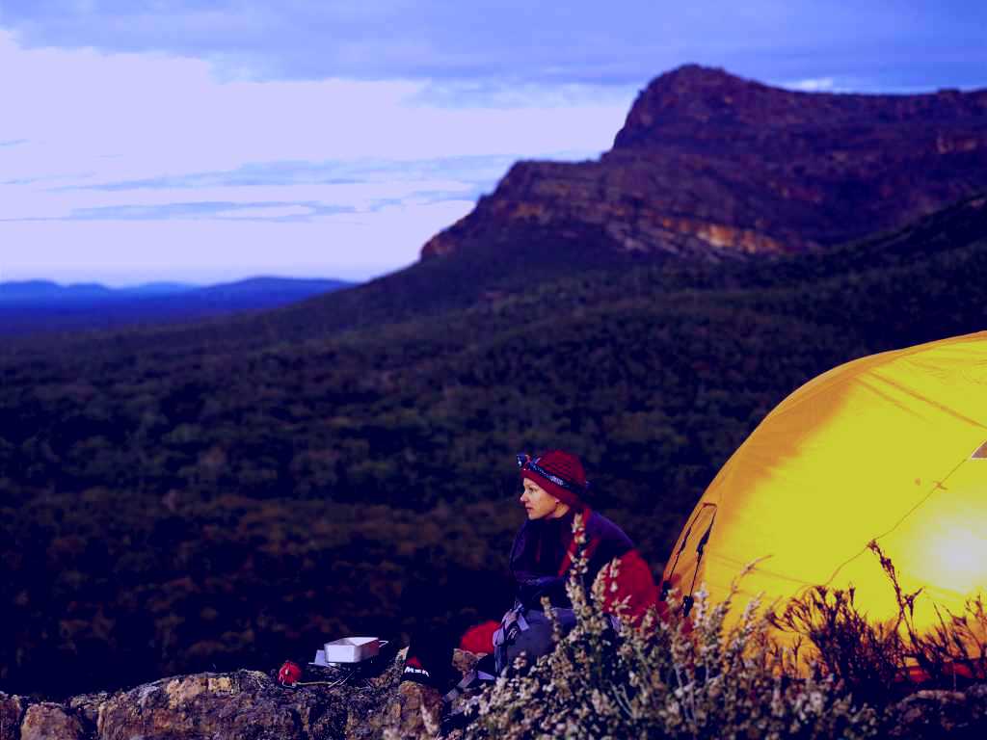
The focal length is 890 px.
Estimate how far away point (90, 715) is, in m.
6.199
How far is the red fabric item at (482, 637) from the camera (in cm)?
603.1
